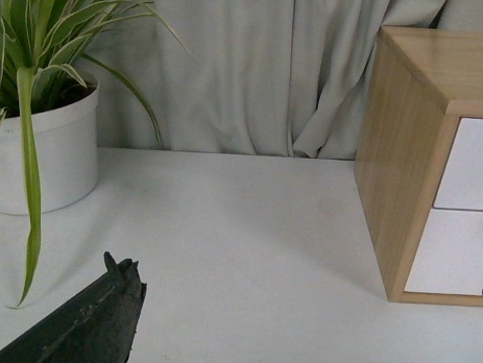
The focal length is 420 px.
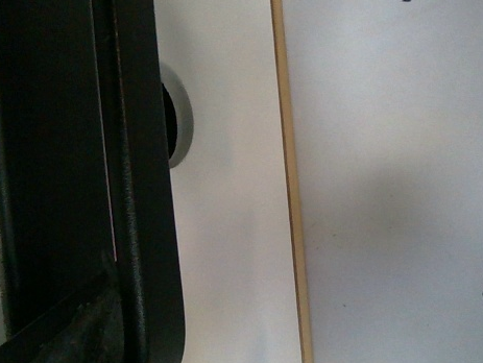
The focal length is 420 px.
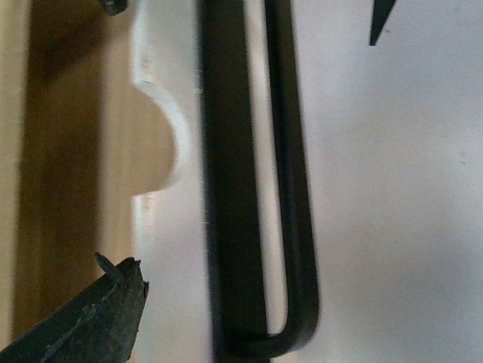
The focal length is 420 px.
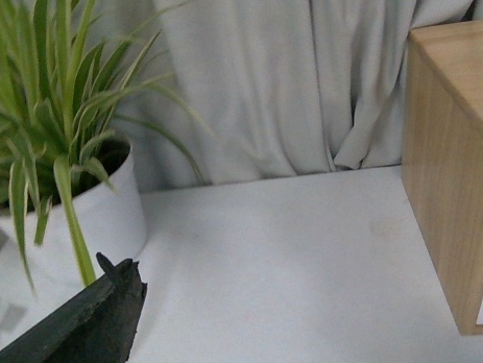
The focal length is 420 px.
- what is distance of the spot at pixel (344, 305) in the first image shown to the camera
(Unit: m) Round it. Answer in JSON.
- {"estimate_m": 0.40}
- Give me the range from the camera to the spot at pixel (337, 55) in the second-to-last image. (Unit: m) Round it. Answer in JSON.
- {"estimate_m": 0.36}
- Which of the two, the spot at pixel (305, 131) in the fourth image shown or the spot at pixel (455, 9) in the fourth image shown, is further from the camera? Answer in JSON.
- {"estimate": "spot at pixel (305, 131) in the fourth image shown"}
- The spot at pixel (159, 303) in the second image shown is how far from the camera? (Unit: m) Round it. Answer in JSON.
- {"estimate_m": 0.09}
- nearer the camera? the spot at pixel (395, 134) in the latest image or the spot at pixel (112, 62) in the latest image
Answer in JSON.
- {"estimate": "spot at pixel (112, 62) in the latest image"}
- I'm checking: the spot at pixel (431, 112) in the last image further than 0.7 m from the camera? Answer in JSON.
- {"estimate": false}
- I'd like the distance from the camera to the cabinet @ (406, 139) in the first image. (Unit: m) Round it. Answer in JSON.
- {"estimate_m": 0.38}
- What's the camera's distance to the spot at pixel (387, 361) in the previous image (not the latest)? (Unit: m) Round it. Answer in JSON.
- {"estimate_m": 0.28}
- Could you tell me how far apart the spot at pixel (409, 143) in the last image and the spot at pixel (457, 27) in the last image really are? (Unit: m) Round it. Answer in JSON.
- {"estimate_m": 0.14}
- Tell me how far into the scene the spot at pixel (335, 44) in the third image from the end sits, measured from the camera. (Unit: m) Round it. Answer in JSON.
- {"estimate_m": 0.24}
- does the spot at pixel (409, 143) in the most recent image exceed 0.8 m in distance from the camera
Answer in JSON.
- {"estimate": false}
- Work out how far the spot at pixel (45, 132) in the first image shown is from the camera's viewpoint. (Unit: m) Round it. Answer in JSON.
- {"estimate_m": 0.46}
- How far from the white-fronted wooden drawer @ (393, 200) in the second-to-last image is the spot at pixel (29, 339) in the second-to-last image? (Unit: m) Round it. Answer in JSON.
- {"estimate_m": 0.27}
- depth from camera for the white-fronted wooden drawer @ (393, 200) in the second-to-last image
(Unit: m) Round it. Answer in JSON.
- {"estimate_m": 0.30}
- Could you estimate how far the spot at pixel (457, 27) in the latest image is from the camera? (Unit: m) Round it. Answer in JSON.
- {"estimate_m": 0.45}
